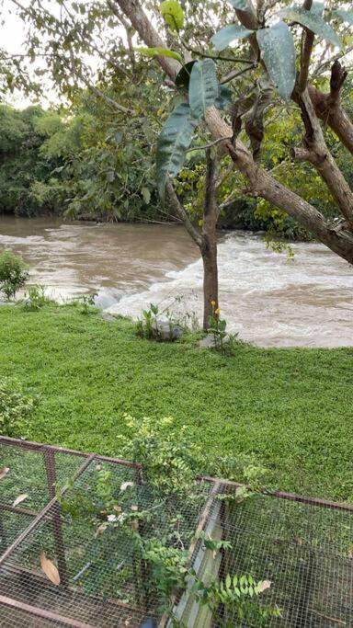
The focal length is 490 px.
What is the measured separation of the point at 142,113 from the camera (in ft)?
12.6

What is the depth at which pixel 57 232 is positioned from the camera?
50.8 feet

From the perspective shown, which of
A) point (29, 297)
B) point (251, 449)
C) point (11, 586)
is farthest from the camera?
point (29, 297)

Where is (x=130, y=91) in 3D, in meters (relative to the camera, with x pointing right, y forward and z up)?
(-0.38, 3.99, 1.82)

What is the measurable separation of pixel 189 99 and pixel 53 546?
1474mm

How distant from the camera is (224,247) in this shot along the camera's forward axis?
12719 millimetres

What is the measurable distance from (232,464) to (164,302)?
5.96 m

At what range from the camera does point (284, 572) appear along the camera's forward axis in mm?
1595

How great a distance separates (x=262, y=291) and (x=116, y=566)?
7215mm

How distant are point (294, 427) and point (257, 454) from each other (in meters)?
0.47

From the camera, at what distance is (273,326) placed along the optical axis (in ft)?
21.5

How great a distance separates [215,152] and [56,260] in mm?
8314

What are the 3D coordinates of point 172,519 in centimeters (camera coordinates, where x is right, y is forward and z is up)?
(-1, 156, -66)

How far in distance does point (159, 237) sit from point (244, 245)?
8.17 ft

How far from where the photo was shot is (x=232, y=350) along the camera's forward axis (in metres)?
4.73

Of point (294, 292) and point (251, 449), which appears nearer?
point (251, 449)

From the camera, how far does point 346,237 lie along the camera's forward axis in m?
2.49

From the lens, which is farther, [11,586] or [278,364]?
[278,364]

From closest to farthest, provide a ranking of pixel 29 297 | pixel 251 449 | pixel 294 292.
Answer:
pixel 251 449
pixel 29 297
pixel 294 292

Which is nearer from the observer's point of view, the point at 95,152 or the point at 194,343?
the point at 95,152

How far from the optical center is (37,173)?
19.5 m

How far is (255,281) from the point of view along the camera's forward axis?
9.13m

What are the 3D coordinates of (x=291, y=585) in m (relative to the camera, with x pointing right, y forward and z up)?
(0.37, 1.55, -0.86)
